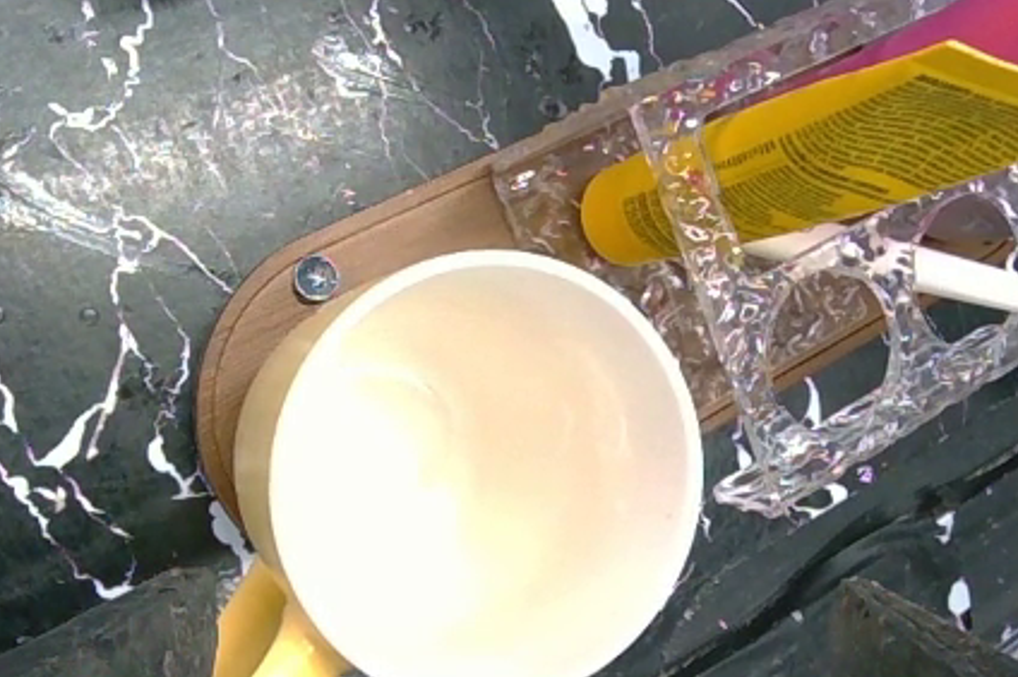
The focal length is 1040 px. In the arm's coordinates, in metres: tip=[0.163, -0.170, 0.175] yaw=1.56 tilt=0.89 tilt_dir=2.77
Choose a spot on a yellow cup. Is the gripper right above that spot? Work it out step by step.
Yellow cup: pixel (471, 428)
Where the gripper would land: (413, 551)
Error right in the picture ≈ 0.016 m
Error up in the picture ≈ 0.022 m
Picture right, in the arm's axes = (cos(yaw), sin(yaw)) = (cos(1.56), sin(1.56)) = (0.011, 1.000)
Picture up, in the arm's axes = (-sin(yaw), cos(yaw)) = (-1.000, 0.011)
Move = error right * picture right + error up * picture up = 0.016 * (0.011, 1.000) + 0.022 * (-1.000, 0.011) = (-0.022, 0.016) m
Target = tip + move = (0.163, -0.170) + (-0.022, 0.016) = (0.141, -0.154) m
Distance to move = sqrt((-0.022)^2 + 0.016^2) = 0.027 m
Lined up (within 0.02 m)? 0.027 >= 0.02, so no
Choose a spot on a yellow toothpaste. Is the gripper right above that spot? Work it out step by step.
Yellow toothpaste: pixel (887, 133)
Where the gripper would land: (413, 551)
Error right in the picture ≈ 0.073 m
Error up in the picture ≈ 0.075 m
Picture right, in the arm's axes = (cos(yaw), sin(yaw)) = (cos(1.56), sin(1.56)) = (0.011, 1.000)
Picture up, in the arm's axes = (-sin(yaw), cos(yaw)) = (-1.000, 0.011)
Move = error right * picture right + error up * picture up = 0.073 * (0.011, 1.000) + 0.075 * (-1.000, 0.011) = (-0.074, 0.074) m
Target = tip + move = (0.163, -0.170) + (-0.074, 0.074) = (0.089, -0.096) m
Distance to move = sqrt((-0.074)^2 + 0.074^2) = 0.105 m
Lined up (within 0.02 m)? 0.105 >= 0.02, so no
